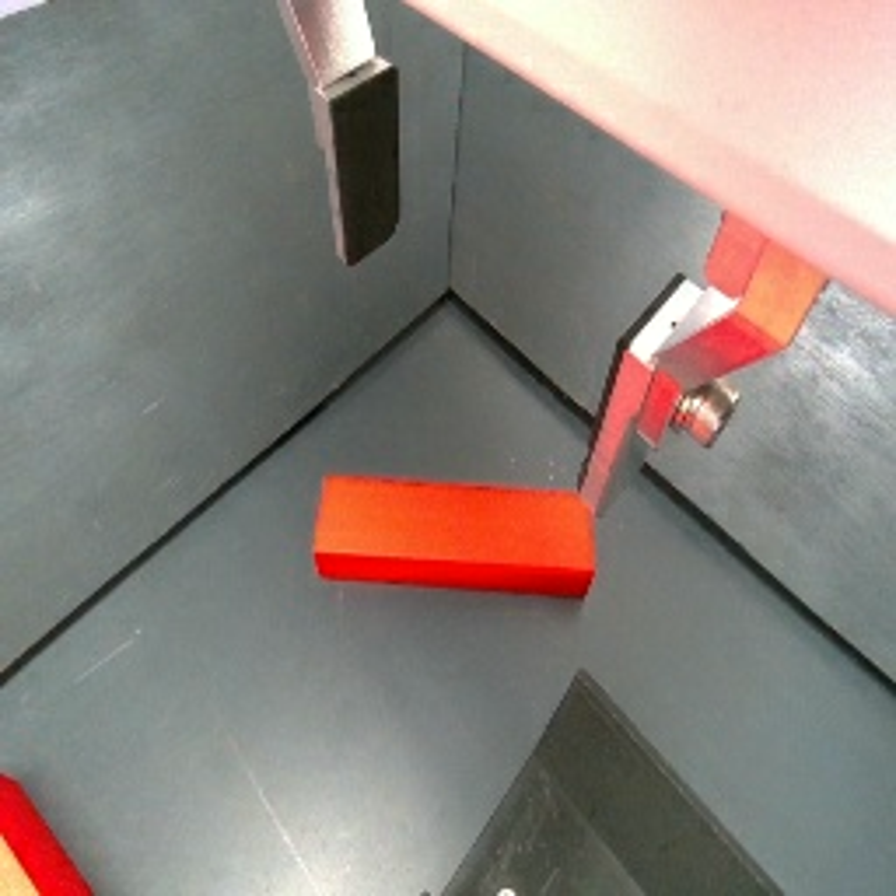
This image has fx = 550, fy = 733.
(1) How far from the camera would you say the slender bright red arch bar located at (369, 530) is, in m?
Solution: 0.298 meters
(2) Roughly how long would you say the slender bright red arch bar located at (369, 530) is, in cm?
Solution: 14.9 centimeters
